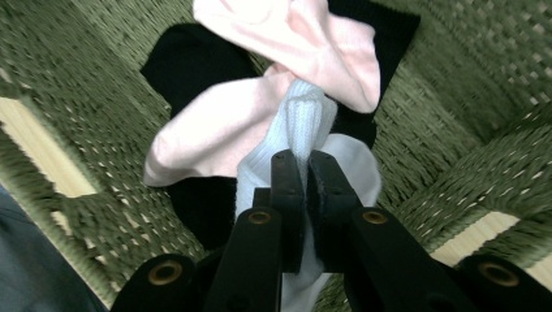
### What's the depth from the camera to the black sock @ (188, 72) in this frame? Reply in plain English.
22.0 centimetres.

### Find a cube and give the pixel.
I don't see a cube.

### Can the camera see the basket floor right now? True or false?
True

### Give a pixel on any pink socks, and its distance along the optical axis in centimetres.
(215, 137), 19.5 centimetres

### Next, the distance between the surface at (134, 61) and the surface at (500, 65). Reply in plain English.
Somewhere around 27.9 centimetres.

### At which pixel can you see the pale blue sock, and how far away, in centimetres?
(302, 122), 11.7 centimetres

